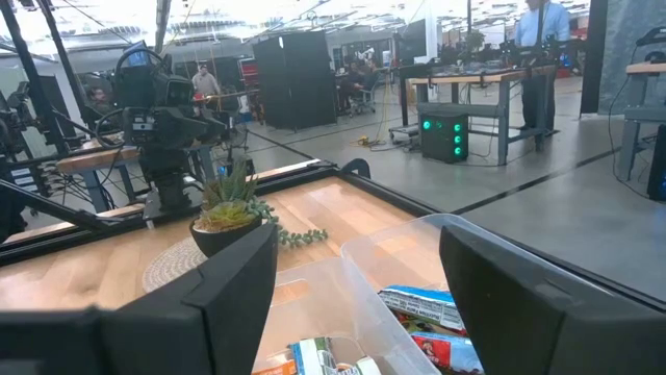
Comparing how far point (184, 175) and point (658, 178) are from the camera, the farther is point (658, 178).
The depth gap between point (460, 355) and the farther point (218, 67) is 4.76 m.
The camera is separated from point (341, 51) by 5.18 m.
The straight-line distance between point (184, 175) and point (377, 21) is 5.11 m.
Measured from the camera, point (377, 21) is 5.07 m away.
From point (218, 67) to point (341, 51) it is 1.88 m.
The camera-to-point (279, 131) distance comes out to 5.31 m.
